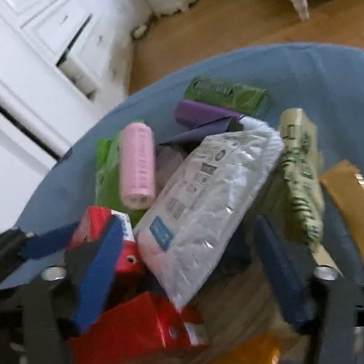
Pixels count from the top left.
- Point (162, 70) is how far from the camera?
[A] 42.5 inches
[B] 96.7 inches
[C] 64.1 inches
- C
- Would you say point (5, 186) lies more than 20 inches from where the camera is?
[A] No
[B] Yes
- B
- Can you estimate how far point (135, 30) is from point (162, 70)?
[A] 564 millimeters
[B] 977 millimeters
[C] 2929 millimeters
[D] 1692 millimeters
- B
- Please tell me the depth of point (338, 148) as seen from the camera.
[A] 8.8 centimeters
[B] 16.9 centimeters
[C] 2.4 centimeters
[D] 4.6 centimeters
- B
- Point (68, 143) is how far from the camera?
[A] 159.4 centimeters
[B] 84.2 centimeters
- B
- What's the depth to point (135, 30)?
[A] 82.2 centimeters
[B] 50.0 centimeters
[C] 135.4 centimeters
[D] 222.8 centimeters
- D
